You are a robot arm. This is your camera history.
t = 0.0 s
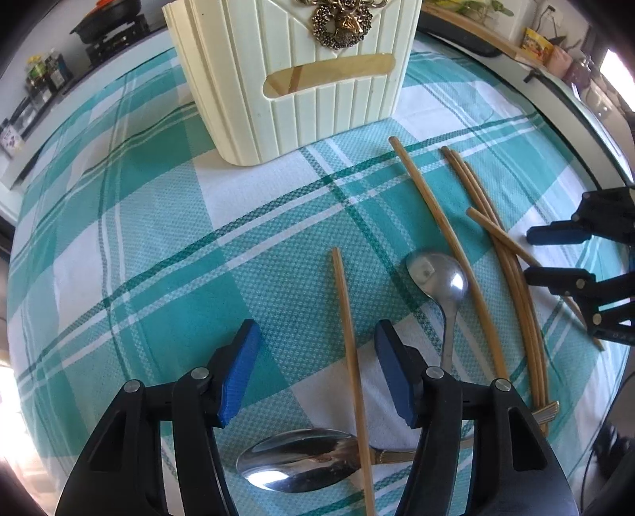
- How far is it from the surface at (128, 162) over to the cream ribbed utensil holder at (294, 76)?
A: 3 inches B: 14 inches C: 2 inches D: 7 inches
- D
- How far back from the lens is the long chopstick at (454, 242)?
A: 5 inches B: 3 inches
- A
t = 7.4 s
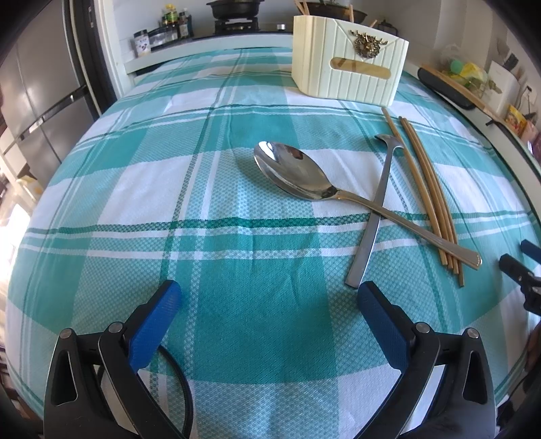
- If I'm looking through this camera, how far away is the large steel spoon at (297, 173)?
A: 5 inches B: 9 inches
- A
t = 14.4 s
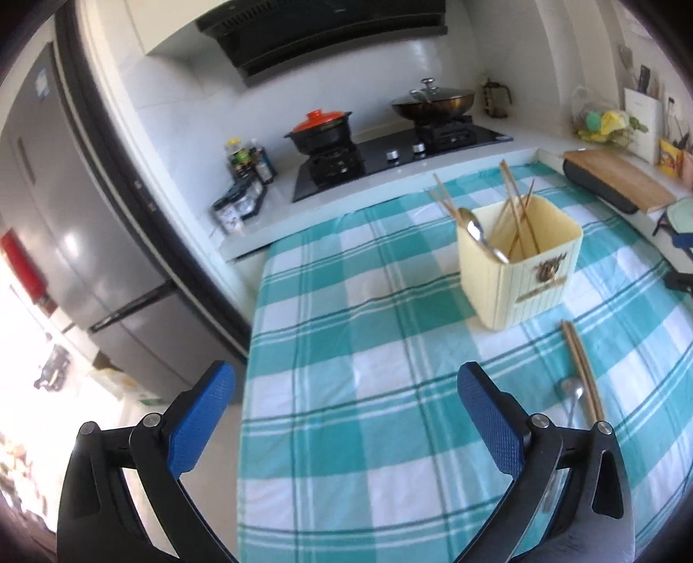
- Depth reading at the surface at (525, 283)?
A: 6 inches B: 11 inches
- B
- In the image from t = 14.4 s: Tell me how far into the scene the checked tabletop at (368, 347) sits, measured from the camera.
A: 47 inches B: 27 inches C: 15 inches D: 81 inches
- C
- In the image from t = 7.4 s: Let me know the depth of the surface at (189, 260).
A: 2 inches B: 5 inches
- B
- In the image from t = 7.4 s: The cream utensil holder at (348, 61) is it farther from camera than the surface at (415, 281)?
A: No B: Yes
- B
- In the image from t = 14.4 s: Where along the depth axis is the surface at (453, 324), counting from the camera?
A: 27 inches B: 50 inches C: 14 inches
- C
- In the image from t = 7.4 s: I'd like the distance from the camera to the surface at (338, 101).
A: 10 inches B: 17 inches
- A
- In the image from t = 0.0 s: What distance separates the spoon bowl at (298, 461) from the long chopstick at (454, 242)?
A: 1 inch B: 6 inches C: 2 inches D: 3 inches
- B
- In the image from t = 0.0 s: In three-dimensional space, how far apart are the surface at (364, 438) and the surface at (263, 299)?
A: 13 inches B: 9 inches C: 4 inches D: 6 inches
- C
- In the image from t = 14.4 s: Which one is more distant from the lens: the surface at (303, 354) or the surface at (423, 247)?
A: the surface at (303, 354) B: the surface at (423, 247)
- B
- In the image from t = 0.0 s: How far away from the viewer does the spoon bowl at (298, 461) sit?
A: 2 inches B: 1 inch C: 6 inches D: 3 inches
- D
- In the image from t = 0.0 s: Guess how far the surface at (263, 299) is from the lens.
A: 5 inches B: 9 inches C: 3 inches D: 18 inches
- A
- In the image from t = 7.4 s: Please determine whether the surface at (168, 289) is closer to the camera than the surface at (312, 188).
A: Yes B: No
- A
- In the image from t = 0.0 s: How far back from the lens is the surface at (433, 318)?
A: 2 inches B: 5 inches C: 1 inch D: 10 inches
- B
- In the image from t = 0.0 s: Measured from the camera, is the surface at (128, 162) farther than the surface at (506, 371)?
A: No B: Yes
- B
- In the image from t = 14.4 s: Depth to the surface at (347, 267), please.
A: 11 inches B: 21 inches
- B
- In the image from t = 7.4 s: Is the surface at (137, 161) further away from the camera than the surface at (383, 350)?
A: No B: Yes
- B
